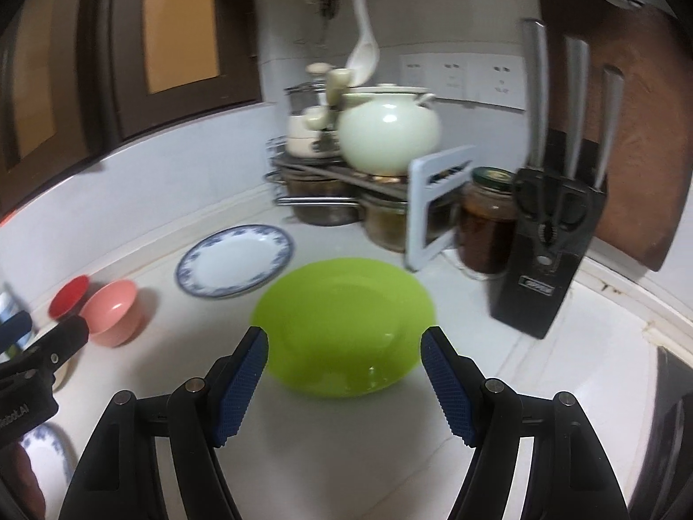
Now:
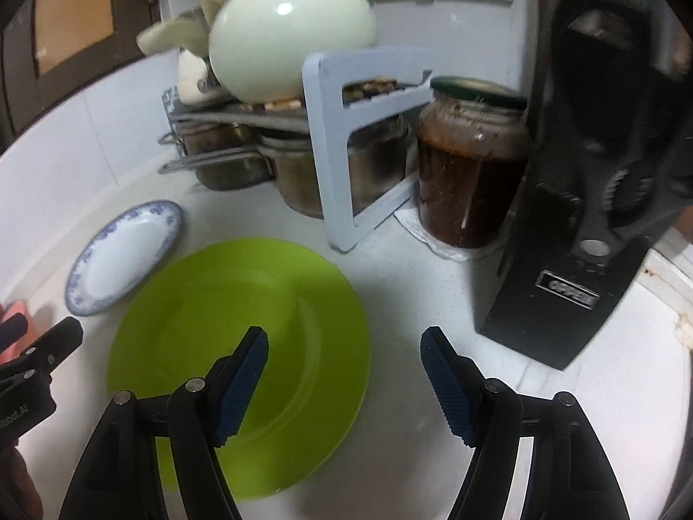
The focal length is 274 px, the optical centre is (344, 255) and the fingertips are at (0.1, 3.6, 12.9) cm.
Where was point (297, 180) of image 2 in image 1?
[384, 225]
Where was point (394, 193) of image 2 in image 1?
[443, 238]
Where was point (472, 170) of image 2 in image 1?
[489, 226]
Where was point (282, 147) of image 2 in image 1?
[376, 203]
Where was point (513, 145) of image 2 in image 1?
[512, 213]
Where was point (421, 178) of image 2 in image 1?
[461, 230]
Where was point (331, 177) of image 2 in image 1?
[417, 226]
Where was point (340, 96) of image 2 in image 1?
[426, 182]
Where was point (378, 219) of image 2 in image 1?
[433, 254]
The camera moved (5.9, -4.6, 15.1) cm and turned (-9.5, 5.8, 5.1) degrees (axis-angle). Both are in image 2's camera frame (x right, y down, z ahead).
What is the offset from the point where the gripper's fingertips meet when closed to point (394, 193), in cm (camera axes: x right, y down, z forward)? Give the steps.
Same point in image 1: (443, 238)
Lens distortion: too large to triangulate
Depth by eye: about 26.9 cm
Right of the camera: about 5.1 cm
Down from the camera: about -6.3 cm
Offset = (right, down, depth) - fingertips = (5.1, -6.3, 26.9) - (0.1, 3.6, 12.9) = (5.0, -9.9, 14.0) cm
Would closing now pinch that exact spot? no
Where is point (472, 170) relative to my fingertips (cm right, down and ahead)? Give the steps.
Same point in image 1: (489, 226)
Lens distortion: too large to triangulate
Depth by eye: about 18.0 cm
Right of the camera: about 9.5 cm
Down from the camera: about -6.3 cm
Offset = (right, down, depth) - fingertips = (9.5, -6.3, 18.0) - (0.1, 3.6, 12.9) = (9.4, -9.9, 5.1) cm
Would closing now pinch that exact spot? no
